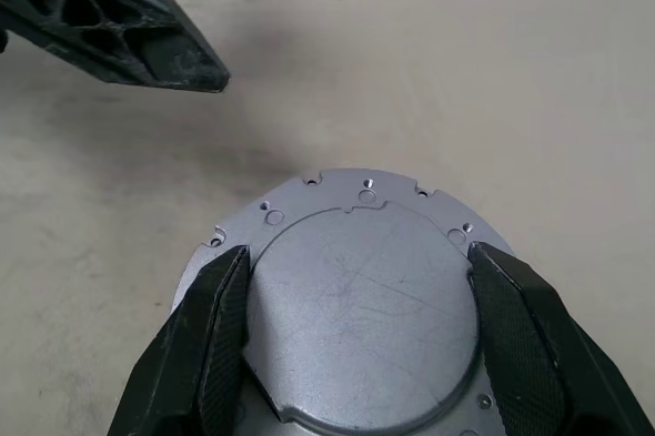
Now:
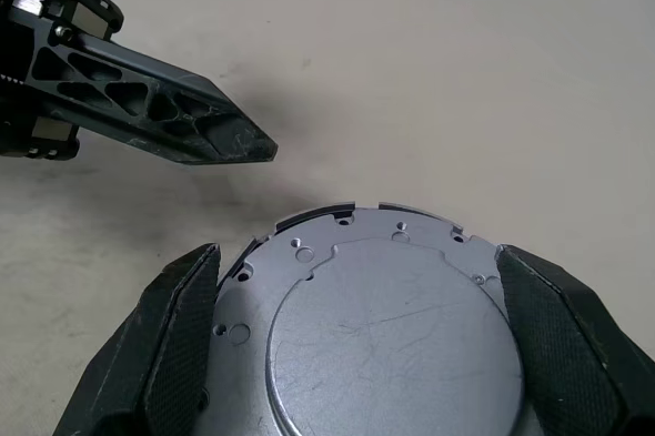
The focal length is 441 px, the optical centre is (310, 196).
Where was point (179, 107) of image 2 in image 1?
moved
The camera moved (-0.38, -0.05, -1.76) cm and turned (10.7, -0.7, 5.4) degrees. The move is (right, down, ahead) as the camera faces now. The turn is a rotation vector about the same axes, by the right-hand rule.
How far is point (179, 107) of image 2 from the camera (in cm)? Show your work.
In image 1: it moved, so can't triangulate
Depth ~ 11.6 cm
